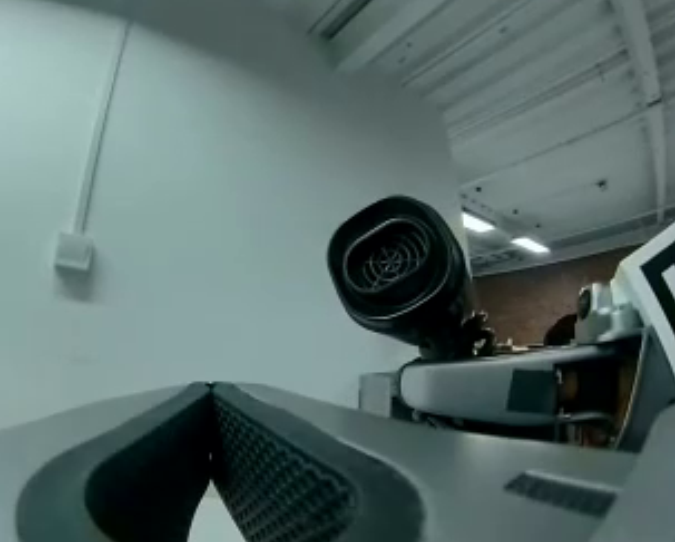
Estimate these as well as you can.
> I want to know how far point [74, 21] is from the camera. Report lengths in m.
0.643 metres
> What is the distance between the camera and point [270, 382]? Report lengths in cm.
99.6 centimetres
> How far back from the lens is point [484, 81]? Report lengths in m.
1.920 metres
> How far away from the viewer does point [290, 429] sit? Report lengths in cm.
8.6 centimetres
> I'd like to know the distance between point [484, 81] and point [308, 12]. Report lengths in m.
1.185 metres
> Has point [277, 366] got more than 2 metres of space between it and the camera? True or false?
False
